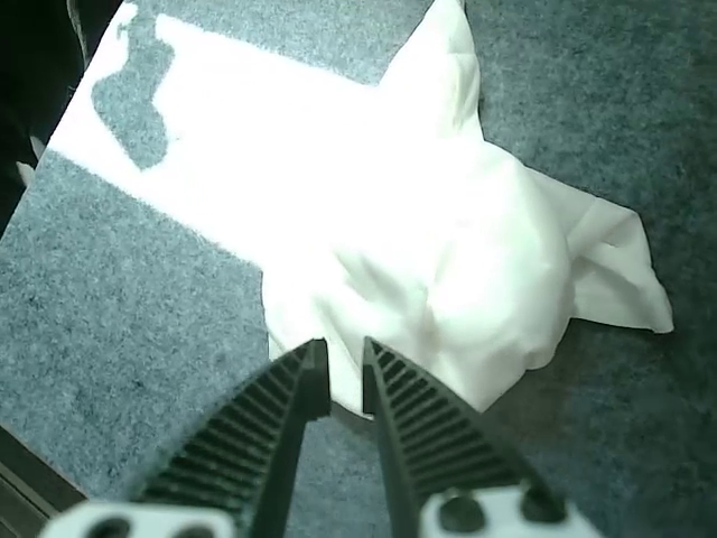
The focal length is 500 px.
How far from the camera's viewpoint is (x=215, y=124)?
33.7cm

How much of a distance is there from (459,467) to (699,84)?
267 mm

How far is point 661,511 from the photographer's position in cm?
23.6

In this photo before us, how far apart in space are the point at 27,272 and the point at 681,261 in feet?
1.345

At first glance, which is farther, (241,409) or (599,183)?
(599,183)

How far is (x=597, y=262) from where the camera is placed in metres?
0.249

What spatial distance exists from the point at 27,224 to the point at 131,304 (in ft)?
0.366

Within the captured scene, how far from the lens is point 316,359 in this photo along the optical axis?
124 millimetres

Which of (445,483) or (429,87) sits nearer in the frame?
(445,483)

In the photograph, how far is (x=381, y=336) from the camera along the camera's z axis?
0.740 ft

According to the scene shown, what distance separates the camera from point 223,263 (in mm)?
320

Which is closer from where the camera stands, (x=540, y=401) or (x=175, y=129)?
(x=540, y=401)

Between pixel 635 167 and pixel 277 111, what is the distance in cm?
21.1

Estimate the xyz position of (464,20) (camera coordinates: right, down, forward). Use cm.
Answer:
(5.9, -13.5, 27.6)

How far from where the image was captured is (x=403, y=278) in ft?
0.713

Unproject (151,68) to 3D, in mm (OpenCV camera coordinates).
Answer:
(-145, -142, 359)

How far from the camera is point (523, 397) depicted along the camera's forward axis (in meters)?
0.260

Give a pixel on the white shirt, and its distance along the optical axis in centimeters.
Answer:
(447,248), 22.9 centimeters
